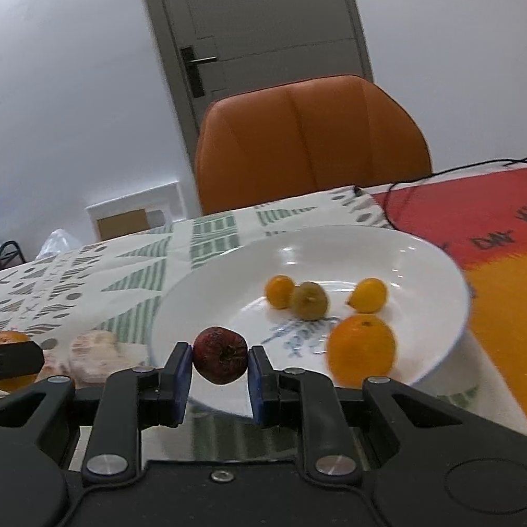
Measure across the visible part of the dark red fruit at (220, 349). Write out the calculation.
Real span ≈ 2.0 cm
Edges: (220, 326), (220, 384)
Span in the image = 384 - 326 = 58 px
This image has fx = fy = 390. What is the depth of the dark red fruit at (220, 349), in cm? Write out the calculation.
Distance from the camera = focal length × real span / span in the image = 390 × 2.0 / 58 = 13.4 cm
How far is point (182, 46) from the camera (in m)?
1.513
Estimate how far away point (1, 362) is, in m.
0.155
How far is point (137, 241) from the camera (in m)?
0.537
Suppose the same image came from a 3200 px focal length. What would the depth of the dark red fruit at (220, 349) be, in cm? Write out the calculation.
Distance from the camera = focal length × real span / span in the image = 3200 × 2.0 / 58 = 110.3 cm
